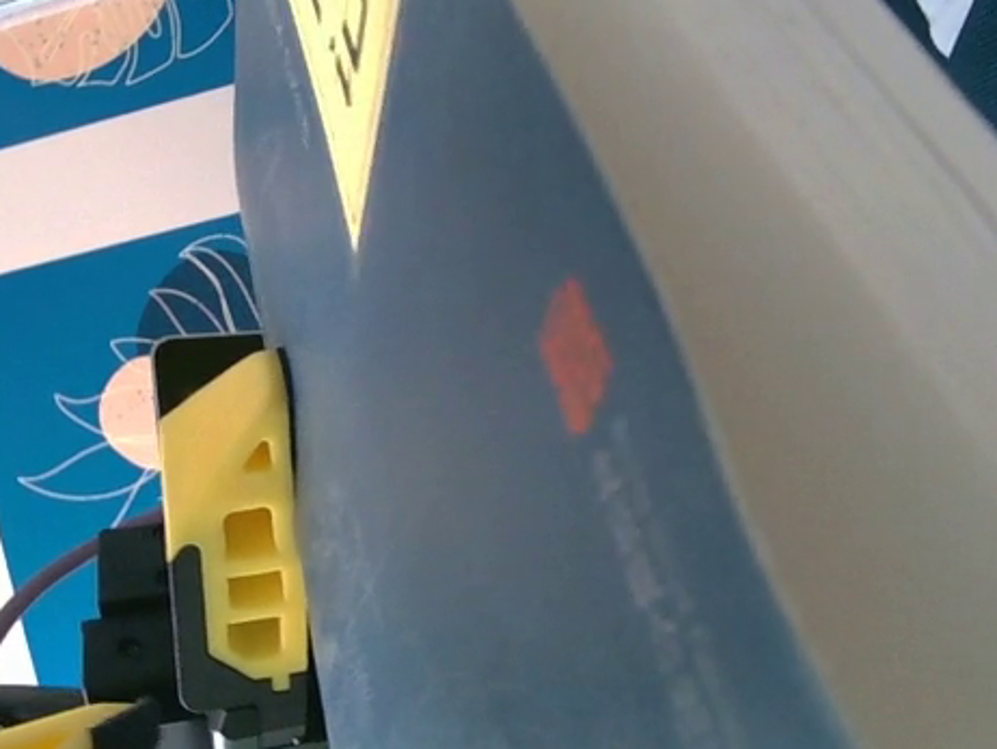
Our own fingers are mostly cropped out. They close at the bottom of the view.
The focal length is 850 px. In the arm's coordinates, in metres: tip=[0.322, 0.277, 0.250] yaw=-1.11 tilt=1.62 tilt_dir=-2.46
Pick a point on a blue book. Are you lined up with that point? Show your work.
Blue book: pixel (695, 346)
Going straight down, the gripper lands at: (428, 745)
Offset right in the image ≈ -0.060 m (measured parallel to the ground, though from here the point appears right of the landing spot)
Offset up in the image ≈ 0.019 m
Image right, in the arm's axes = (cos(yaw), sin(yaw)) = (cos(-1.11), sin(-1.11)) = (0.445, -0.896)
Image up, in the arm's axes = (-sin(yaw), cos(yaw)) = (0.896, 0.445)
Move = offset right × image right + offset up × image up = -0.060 × (0.445, -0.896) + 0.019 × (0.896, 0.445) = (-0.010, 0.062) m
New position = tip + move = (0.322, 0.277) + (-0.010, 0.062) = (0.312, 0.339) m
Length of the move = √((-0.010)² + 0.062²) = 0.063 m
Lined up (within 0.02 m)? 0.063 ≥ 0.02, so no
